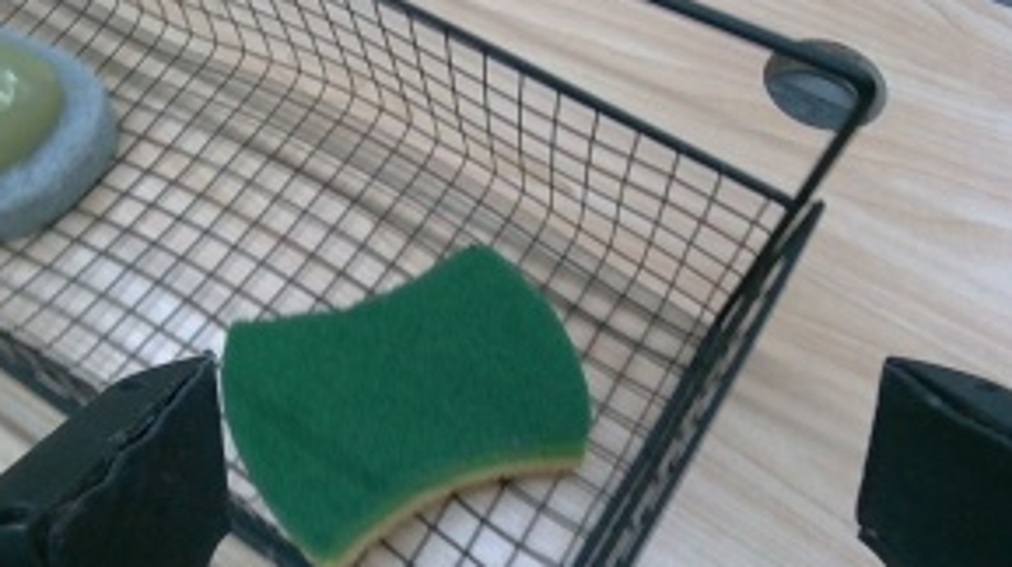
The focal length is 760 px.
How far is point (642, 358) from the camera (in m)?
0.256
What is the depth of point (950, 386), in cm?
8.0
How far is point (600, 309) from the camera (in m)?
0.265
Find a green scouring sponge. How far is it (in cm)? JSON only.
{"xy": [404, 397], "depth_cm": 21.4}
